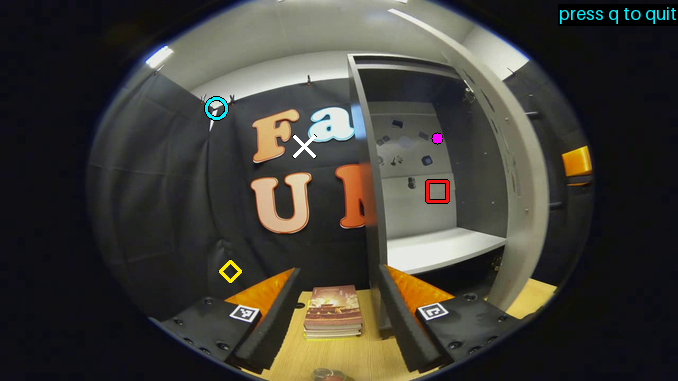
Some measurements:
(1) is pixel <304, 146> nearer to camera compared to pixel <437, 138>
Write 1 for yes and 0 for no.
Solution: 0
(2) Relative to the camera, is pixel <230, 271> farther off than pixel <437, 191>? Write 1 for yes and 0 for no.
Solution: 1
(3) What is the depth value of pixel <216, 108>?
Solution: 81.5 cm
